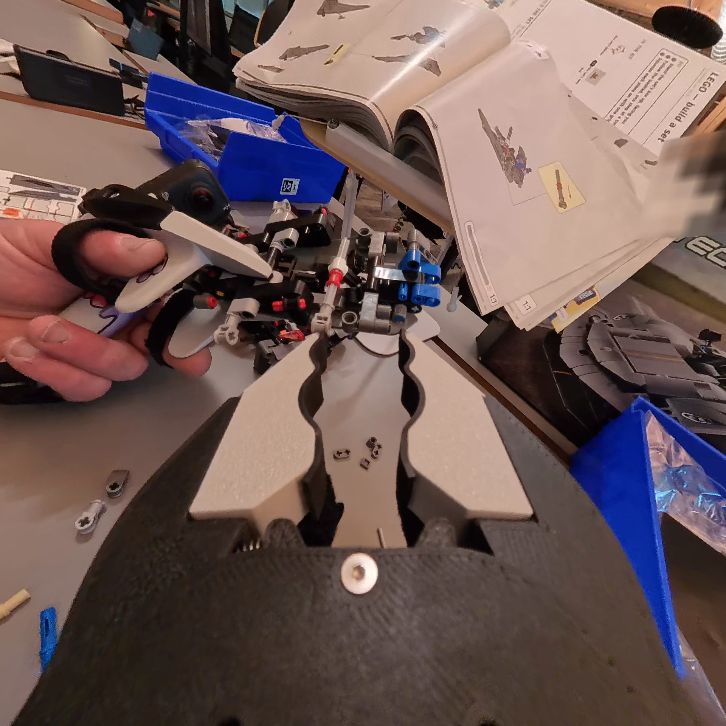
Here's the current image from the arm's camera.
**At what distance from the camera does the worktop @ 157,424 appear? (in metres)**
About 0.220 metres.

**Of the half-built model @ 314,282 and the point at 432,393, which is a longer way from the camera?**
The more distant is the half-built model @ 314,282.

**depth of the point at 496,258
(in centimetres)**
The point at 496,258 sits about 28.0 centimetres away.

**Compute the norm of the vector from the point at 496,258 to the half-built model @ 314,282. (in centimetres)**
I'd say 19.9 centimetres.

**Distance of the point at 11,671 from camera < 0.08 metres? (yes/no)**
No.

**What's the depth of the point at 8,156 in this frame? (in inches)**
Around 14.4 inches.

